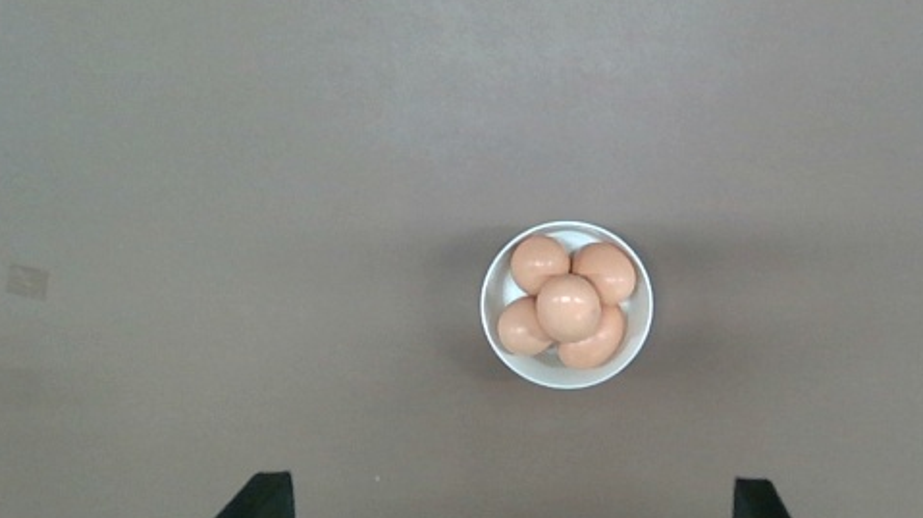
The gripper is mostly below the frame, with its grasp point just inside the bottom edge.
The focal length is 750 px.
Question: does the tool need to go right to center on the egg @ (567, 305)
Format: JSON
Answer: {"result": true}

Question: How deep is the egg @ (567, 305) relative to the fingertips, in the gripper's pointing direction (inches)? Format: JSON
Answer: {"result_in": 13.2}

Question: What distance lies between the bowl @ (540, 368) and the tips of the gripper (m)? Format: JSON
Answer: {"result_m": 0.373}

